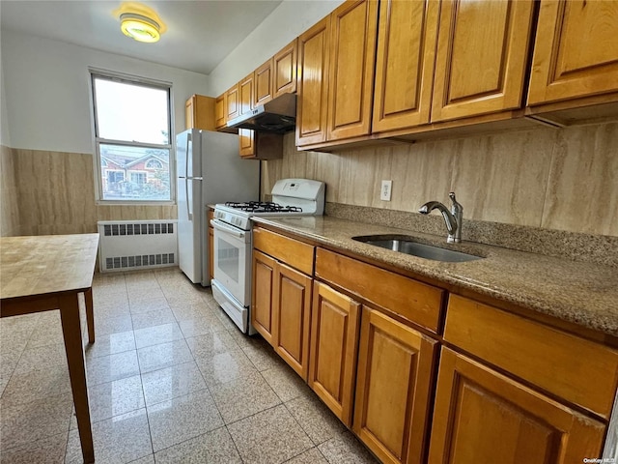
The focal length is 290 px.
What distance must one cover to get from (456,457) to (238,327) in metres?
1.70

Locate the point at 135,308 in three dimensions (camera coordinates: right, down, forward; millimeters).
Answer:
(-1552, 688, 2633)

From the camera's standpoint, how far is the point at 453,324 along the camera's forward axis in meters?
0.85

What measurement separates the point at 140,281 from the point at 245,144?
77.6 inches

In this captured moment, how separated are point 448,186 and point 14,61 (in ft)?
14.1

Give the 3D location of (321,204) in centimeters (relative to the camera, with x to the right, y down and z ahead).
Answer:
(9, -21, 229)

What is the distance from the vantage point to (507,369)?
0.73 metres

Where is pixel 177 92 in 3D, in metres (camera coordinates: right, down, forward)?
(-1.74, -1.84, 3.88)

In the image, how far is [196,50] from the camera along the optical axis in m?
3.33

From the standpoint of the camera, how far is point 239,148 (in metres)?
3.13

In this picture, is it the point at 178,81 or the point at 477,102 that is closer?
the point at 477,102

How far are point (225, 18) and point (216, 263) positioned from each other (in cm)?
226

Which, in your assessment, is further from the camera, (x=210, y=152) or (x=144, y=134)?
(x=144, y=134)

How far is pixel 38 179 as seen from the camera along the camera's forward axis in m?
3.22

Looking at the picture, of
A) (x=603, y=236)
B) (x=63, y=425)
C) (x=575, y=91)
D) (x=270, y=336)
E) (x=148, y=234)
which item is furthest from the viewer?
(x=148, y=234)

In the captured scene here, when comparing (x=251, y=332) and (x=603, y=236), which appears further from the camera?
(x=251, y=332)

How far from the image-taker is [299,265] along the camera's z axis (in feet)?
5.10

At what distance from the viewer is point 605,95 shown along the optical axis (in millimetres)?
800

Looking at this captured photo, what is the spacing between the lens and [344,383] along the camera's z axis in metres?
1.29

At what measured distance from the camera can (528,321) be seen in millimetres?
694

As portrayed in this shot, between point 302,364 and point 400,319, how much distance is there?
2.56ft

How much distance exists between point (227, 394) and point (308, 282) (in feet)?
2.54

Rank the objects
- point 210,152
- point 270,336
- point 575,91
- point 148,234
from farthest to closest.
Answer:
point 148,234 > point 210,152 > point 270,336 > point 575,91
